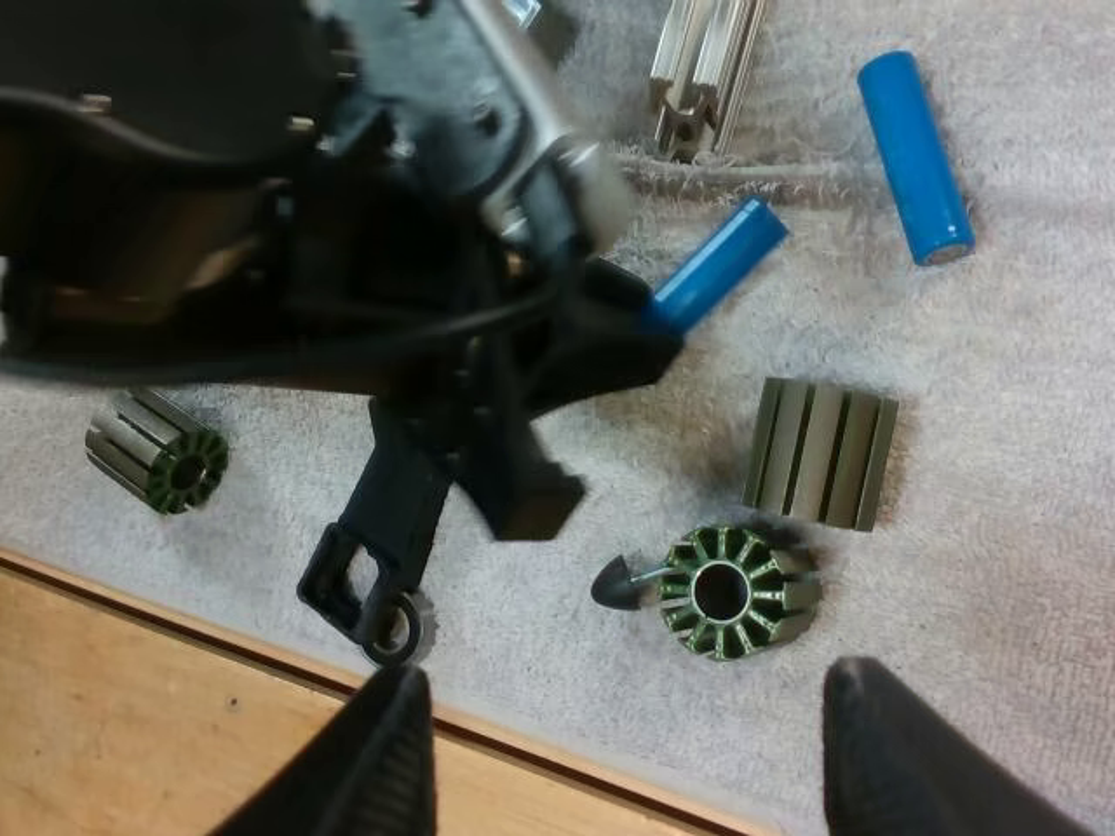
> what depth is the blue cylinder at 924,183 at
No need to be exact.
Roughly 32 centimeters.
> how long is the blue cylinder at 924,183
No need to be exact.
Best guess, 7 centimeters.
